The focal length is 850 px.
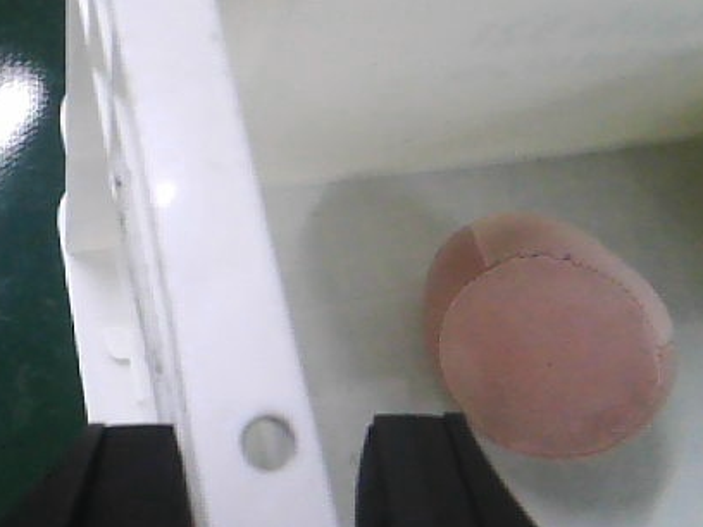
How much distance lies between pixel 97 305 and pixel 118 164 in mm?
248

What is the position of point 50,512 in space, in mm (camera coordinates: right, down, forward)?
(-30, 25, 84)

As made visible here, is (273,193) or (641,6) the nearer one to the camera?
(641,6)

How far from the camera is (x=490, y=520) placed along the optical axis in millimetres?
86

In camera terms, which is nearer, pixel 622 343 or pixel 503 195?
pixel 622 343

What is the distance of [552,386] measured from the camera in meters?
0.310

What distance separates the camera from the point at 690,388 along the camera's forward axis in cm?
38.1

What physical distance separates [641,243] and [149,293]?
339 mm

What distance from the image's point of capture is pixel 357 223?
369 millimetres

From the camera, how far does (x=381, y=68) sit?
0.813ft

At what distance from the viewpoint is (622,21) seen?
0.859 feet

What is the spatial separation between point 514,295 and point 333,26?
5.68 inches

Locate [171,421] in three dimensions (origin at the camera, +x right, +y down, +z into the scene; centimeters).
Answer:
(-2.0, 1.8, 9.6)

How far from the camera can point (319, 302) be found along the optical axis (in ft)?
1.157

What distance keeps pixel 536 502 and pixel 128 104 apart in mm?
283

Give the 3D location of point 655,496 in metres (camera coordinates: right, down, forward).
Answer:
(0.121, 0.094, 0.357)

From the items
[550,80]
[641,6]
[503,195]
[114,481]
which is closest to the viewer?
[114,481]

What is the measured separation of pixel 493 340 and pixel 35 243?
210 millimetres

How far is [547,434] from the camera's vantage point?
0.311 meters

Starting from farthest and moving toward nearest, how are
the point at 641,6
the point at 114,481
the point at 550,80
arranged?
1. the point at 550,80
2. the point at 641,6
3. the point at 114,481

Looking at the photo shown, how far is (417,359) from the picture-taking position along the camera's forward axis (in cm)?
35.1

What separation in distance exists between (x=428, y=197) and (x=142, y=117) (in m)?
0.284

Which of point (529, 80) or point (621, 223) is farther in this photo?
point (621, 223)
